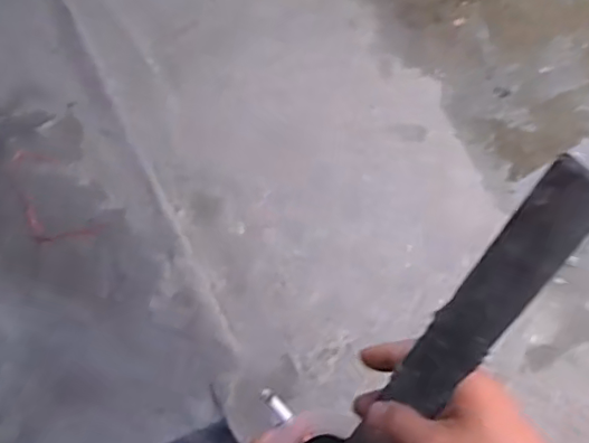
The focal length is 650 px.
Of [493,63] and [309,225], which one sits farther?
[493,63]

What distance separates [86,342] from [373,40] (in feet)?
4.15

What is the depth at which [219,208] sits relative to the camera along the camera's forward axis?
1.72 m

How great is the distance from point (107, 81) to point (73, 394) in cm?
95.4

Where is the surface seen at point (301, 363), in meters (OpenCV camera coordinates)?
(0.015, 0.323, 1.474)

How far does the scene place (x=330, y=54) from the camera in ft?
6.74

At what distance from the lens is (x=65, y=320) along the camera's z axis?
1639mm

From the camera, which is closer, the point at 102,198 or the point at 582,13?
the point at 102,198

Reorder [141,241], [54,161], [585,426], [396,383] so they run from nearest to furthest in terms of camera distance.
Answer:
[396,383]
[585,426]
[141,241]
[54,161]

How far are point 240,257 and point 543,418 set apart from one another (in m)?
0.82

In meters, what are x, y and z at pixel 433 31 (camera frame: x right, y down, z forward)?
(0.470, -0.642, 2.213)

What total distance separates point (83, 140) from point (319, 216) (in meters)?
0.73

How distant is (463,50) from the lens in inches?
87.03

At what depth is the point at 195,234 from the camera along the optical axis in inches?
65.21

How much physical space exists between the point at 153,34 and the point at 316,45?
1.745 ft

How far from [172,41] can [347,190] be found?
32.10 inches

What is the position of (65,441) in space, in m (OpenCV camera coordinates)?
(-0.539, 0.517, 1.525)

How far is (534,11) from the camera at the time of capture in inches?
84.93

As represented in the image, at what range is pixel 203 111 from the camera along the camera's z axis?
6.166 ft

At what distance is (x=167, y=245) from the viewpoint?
1.65 meters

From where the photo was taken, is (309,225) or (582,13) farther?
(582,13)

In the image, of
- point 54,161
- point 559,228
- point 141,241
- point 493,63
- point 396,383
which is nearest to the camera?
point 559,228

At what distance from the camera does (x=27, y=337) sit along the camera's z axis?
164.2cm
